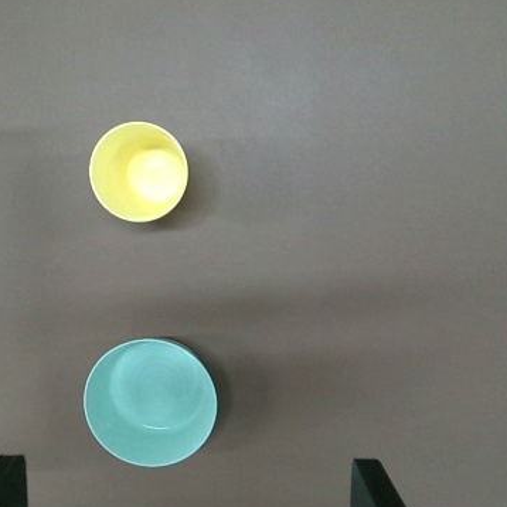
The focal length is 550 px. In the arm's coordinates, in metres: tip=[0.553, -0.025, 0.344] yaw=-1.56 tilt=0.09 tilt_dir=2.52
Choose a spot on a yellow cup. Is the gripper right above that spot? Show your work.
Yellow cup: at (139, 162)
Spot straight below the gripper: (236, 264)
Offset right in the image ≈ -0.086 m
Offset up in the image ≈ 0.096 m
Image right, in the arm's axes = (cos(yaw), sin(yaw)) = (cos(-1.56), sin(-1.56)) = (0.011, -1.000)
Image up, in the arm's axes = (-sin(yaw), cos(yaw)) = (1.000, 0.011)
Move = offset right × image right + offset up × image up = -0.086 × (0.011, -1.000) + 0.096 × (1.000, 0.011) = (0.095, 0.087) m
New position = tip + move = (0.553, -0.025) + (0.095, 0.087) = (0.648, 0.062) m
Distance to move = √(0.095² + 0.087²) = 0.129 m
Lined up (within 0.02 m)? 0.129 ≥ 0.02, so no
